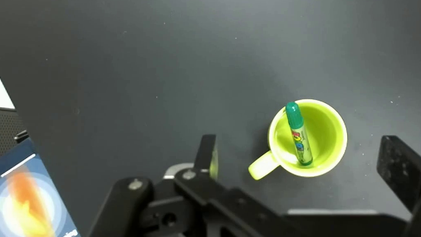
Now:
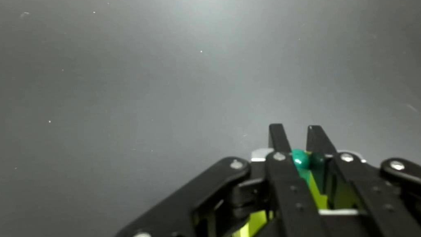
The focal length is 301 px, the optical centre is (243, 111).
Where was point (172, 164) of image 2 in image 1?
[230, 112]
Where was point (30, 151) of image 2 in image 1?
[152, 115]
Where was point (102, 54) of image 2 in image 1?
[176, 51]
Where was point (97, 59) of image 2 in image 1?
[173, 54]
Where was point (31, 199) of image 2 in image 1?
[159, 140]
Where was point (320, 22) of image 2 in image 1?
[315, 0]
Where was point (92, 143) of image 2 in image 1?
[183, 106]
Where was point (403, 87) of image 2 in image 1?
[377, 40]
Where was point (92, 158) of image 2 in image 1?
[185, 115]
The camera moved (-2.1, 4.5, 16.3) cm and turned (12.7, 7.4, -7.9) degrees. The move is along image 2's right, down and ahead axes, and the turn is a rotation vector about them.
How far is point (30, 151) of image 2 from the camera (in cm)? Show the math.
Match in image 1: (152, 115)
Lens distortion: small
With the camera's turn undone = (152, 115) rotated by (-12.7, -7.4, 7.9) degrees = (100, 168)
Shift in x = 100 - 30 = 70 px
Pixels from centre = 100 - 243 = -143 px
Depth = (focal length · move right - pixels from centre · move ahead) / shift = (301 · (-2.1) - (-143) · 16.3) / 70 = (-632.1 - (-2330.9)) / 70 = 1698.8 / 70 = 24.3 cm
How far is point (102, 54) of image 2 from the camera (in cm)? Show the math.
Match in image 1: (176, 51)
Lens distortion: small
With the camera's turn undone = (176, 51) rotated by (-12.7, -7.4, 7.9) degrees = (140, 106)
Shift in y = 106 - 54 = 52 px
Pixels from centre = 106 - 111 = -5 px
Depth = (focal length · move down - pixels from centre · move ahead) / shift = (301 · 4.5 - (-5) · 16.3) / 52 = (1354.5 - (-81.5)) / 52 = 1436 / 52 = 27.6 cm
